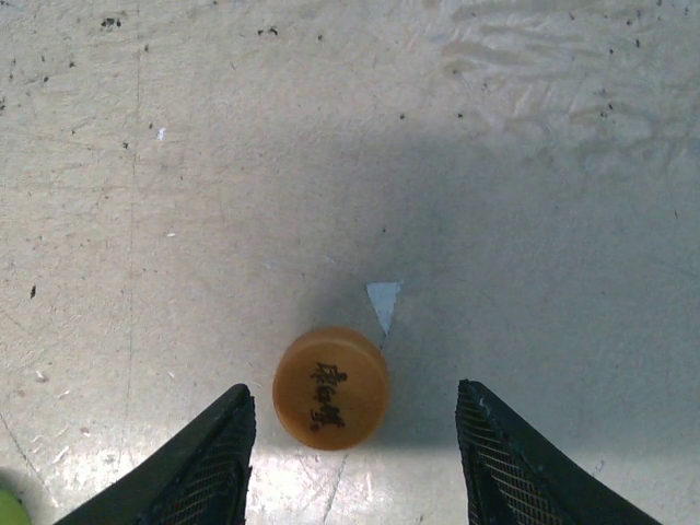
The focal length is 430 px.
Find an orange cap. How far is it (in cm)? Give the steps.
Pixel: (331, 377)
Edge pixels: (330, 327), (330, 450)
Apparent span = 450 - 327 = 123 px
Physical span ≈ 3.0 cm
Distance = focal length * physical span / apparent span = 430 * 3.0 / 123 = 10.5 cm
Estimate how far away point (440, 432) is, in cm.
11.7
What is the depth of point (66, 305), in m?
0.12
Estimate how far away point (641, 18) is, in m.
0.12
